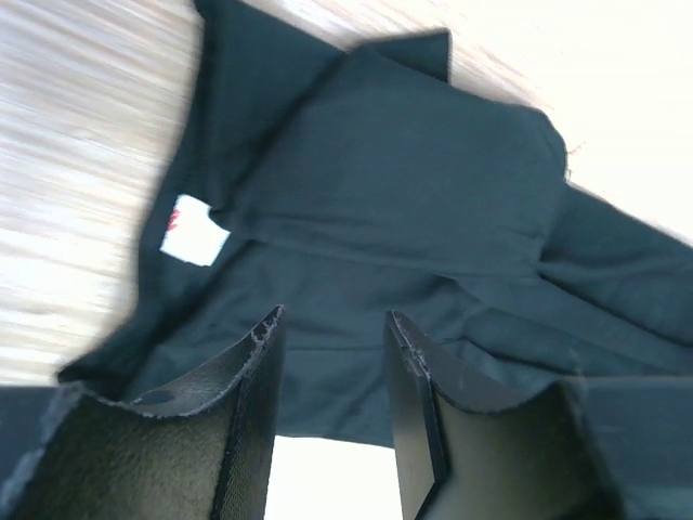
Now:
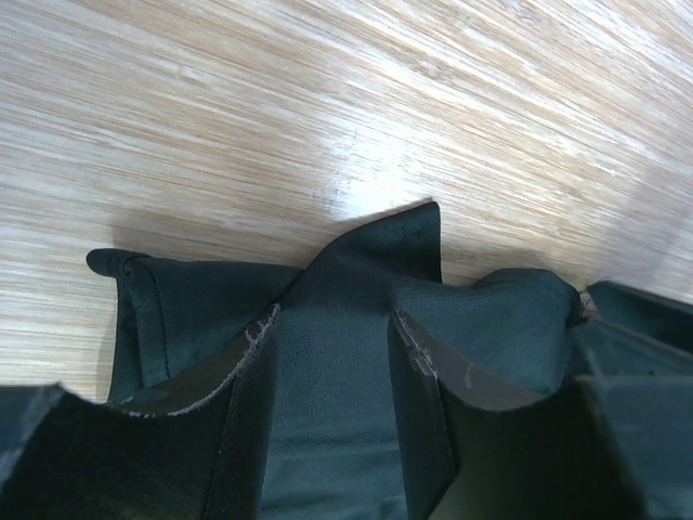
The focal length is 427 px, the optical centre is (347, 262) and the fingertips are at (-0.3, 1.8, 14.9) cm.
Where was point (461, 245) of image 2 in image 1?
[469, 78]
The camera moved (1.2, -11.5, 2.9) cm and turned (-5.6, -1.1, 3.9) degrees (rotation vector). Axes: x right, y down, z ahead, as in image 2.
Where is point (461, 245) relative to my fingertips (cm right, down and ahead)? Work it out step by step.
Match in image 1: (469, 78)
Lens distortion: small
Corrected for the turn = (469, 78) rotated by (5.6, 1.1, -3.9) degrees = (469, 16)
Disparity in y = 16 - 245 = -229 px
Pixels from centre = 16 - 262 = -246 px
Depth = (focal length × move down - pixels from centre × move ahead) / disparity = (427 × (-11.5) - (-246) × 2.9) / (-229) = (-4910.5 - (-713.4)) / (-229) = -4197.1 / (-229) = 18.3 cm
Right of the camera = (x - centre x) × depth / focal length = (461 - 347) × 18.3 / 427 = 4.9 cm
Down from the camera = (y - centre y) × depth / focal length = (245 - 262) × 18.3 / 427 = -0.7 cm
Offset = (right, down, depth) - fingertips = (4.9, -0.7, 18.3) - (-0.3, 1.8, 14.9) = (5.2, -2.5, 3.4) cm
Between the fingers? no
